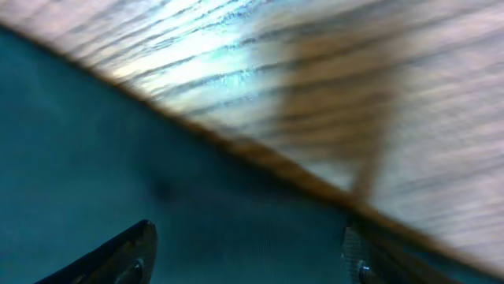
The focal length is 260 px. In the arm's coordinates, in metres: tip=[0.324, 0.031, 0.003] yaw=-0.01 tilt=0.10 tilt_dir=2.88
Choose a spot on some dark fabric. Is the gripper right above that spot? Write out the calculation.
Dark fabric: pixel (105, 168)
Spot straight below the gripper: (252, 214)
Gap right in the picture ~ -0.061 m
Gap up in the picture ~ 0.016 m
Picture right, in the arm's axes = (cos(yaw), sin(yaw)) = (cos(-0.01), sin(-0.01)) = (1.000, -0.010)
Picture up, in the arm's axes = (-sin(yaw), cos(yaw)) = (0.010, 1.000)
Move = gap right * picture right + gap up * picture up = -0.061 * (1.000, -0.010) + 0.016 * (0.010, 1.000) = (-0.061, 0.017) m
Target = tip + move = (0.324, 0.031) + (-0.061, 0.017) = (0.263, 0.048) m
Distance to move = sqrt((-0.061)**2 + 0.017**2) = 0.063 m
Lined up (within 0.02 m)? 0.063 >= 0.02, so no
